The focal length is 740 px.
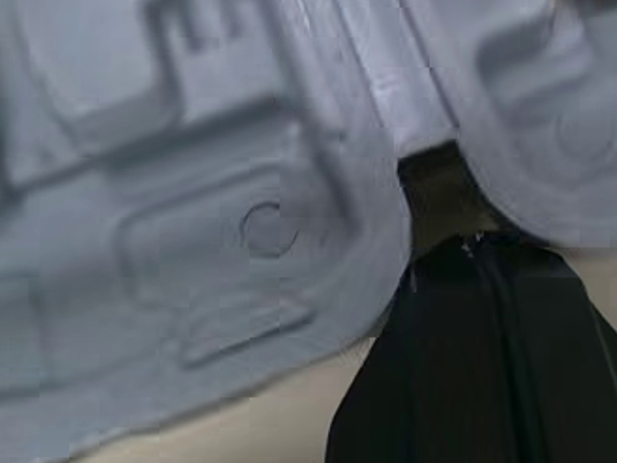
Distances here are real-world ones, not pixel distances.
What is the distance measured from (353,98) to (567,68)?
0.034 metres

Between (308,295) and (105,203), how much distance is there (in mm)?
40

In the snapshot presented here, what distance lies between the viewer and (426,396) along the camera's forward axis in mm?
66

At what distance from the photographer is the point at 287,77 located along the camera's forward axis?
0.342 feet

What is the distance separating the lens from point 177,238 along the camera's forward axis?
10.9 centimetres

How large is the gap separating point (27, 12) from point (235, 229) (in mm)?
43

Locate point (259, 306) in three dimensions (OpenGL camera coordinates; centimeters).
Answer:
(-0.6, -0.9, -9.0)

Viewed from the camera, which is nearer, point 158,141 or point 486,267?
point 486,267

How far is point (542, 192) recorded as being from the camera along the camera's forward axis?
8.9 centimetres

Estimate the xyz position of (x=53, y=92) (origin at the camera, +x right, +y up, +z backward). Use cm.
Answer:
(-3.4, 1.9, -10.4)

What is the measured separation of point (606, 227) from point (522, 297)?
0.018 m

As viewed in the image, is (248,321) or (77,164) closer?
(248,321)

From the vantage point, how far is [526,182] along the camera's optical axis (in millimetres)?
89

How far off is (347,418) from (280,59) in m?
0.055

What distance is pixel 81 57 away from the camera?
0.105 meters

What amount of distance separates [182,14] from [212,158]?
0.023 metres

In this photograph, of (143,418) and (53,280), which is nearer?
(143,418)

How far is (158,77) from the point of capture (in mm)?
105

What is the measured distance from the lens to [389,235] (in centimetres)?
8.9

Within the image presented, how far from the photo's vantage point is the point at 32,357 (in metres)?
0.108

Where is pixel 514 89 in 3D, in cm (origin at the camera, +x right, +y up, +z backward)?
(3.0, 2.1, -10.4)
